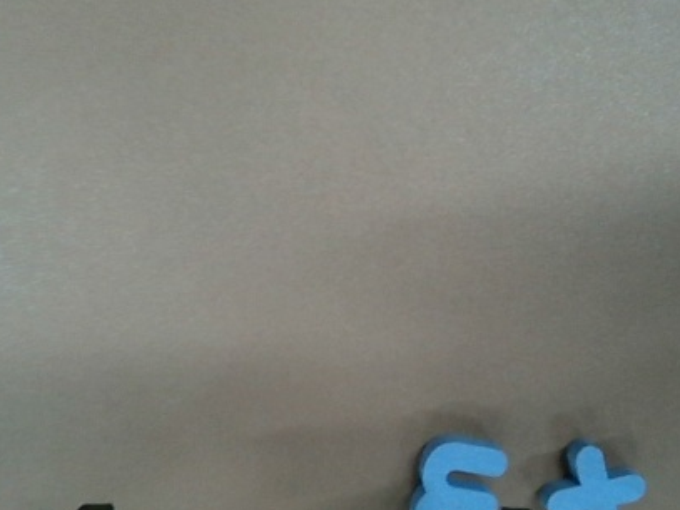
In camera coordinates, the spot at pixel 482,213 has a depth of 191 millimeters.
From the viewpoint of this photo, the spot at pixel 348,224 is 191 millimeters away.
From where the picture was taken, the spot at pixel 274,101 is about 189 millimeters away.
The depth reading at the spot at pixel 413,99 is 190 millimeters.
